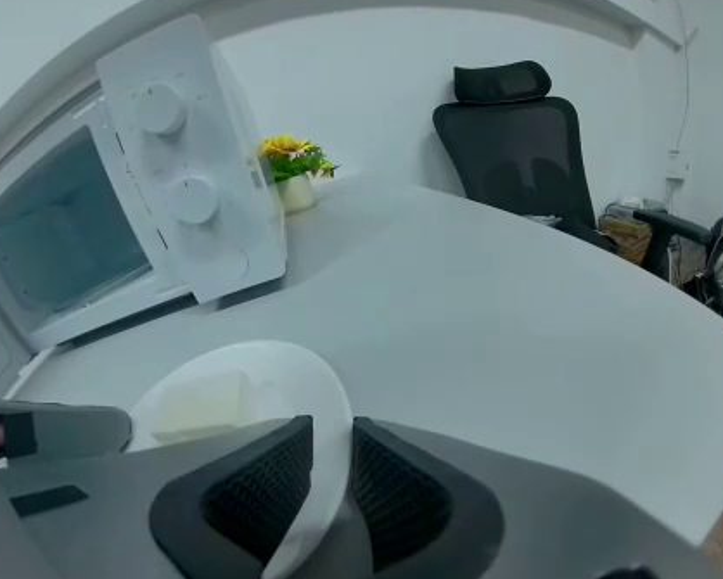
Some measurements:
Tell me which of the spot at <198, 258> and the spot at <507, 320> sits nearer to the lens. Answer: The spot at <507, 320>
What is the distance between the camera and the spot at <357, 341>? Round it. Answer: 0.17m
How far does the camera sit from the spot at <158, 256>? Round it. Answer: 0.22m
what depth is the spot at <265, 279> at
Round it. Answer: 0.23m
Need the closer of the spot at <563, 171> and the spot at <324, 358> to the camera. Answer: The spot at <324, 358>
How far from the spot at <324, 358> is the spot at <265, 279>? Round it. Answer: 0.11m
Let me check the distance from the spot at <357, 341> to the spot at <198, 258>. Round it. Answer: 0.16m
